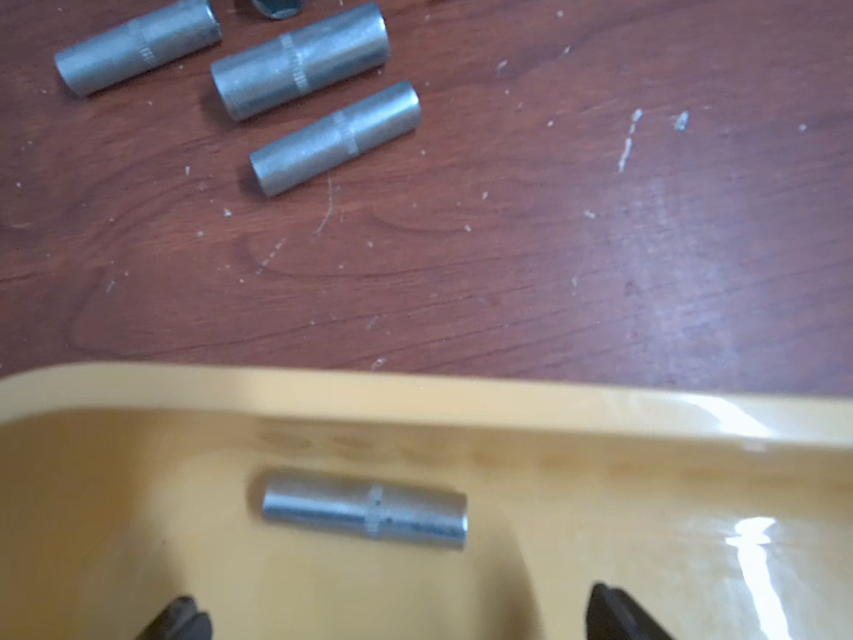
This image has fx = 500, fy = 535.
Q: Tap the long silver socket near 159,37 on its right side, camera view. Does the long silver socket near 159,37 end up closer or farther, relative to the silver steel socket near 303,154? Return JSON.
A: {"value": "farther"}
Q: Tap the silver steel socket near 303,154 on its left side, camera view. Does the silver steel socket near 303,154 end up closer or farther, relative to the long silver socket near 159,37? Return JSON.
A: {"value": "farther"}
